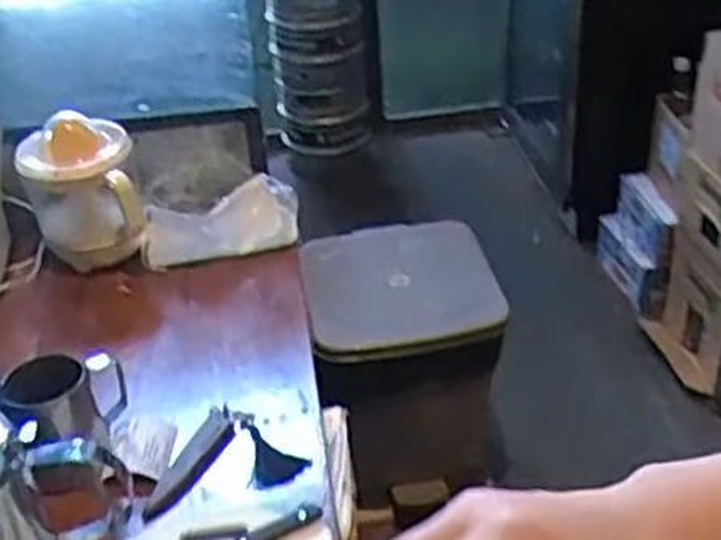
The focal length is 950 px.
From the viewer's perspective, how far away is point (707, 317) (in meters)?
2.092

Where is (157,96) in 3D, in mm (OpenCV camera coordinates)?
(-290, -248, 1366)

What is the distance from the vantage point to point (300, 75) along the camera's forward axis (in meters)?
2.864

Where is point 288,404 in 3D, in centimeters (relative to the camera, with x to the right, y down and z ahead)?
(-7.7, 14.6, 103.1)

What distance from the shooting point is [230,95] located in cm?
138.6

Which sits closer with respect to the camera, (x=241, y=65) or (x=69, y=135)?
(x=69, y=135)

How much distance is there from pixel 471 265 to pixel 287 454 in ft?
2.458

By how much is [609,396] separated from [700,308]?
316 millimetres

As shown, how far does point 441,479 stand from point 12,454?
1.118 m

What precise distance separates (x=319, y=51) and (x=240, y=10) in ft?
3.922

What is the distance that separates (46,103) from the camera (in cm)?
144.3

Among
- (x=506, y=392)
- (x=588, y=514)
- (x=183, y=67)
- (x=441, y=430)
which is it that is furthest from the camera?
(x=506, y=392)

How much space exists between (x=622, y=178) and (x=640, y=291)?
0.294 meters

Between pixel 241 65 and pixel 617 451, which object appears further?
pixel 617 451

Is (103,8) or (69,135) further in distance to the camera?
(103,8)

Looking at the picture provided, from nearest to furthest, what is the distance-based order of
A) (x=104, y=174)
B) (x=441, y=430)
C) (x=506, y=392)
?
(x=104, y=174), (x=441, y=430), (x=506, y=392)

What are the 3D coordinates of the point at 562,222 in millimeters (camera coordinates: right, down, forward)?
(599, -143, 2789)

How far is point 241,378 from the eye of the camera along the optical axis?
1076 mm

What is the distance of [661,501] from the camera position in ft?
1.092

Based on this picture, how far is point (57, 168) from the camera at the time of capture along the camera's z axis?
1.224 meters

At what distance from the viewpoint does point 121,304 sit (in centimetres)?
122.4

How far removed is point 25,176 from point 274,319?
379 mm

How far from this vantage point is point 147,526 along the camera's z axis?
899mm
